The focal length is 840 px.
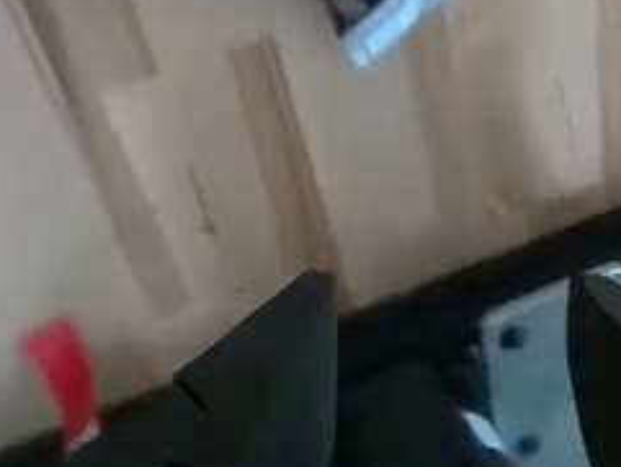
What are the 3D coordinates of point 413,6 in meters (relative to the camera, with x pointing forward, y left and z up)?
(0.200, -0.025, 0.055)

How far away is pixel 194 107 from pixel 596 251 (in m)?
0.132

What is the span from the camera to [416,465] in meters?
0.221

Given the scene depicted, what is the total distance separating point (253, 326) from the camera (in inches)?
3.56

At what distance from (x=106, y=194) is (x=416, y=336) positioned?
0.316 feet

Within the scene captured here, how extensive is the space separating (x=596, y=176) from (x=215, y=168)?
0.120m

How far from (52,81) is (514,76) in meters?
0.120

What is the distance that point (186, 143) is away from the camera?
0.215m

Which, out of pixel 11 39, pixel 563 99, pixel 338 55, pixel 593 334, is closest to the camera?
pixel 593 334

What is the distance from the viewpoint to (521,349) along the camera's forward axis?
25.4 centimetres

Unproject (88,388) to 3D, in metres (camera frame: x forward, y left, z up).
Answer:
(0.249, 0.062, -0.044)

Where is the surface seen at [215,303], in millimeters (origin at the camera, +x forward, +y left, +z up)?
(245, 27, -20)

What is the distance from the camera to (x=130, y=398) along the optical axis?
257 mm

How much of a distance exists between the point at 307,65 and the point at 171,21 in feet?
0.117

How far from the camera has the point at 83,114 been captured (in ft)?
0.668

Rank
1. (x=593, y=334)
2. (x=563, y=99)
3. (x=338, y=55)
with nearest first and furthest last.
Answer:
(x=593, y=334) < (x=338, y=55) < (x=563, y=99)

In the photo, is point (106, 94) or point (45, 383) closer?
point (106, 94)

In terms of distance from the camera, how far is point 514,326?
24.9cm

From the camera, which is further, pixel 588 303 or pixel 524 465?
pixel 524 465

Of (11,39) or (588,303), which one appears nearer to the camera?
(588,303)

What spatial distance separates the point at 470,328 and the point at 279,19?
108mm

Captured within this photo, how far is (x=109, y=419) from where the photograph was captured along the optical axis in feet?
0.840

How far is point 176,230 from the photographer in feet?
0.749
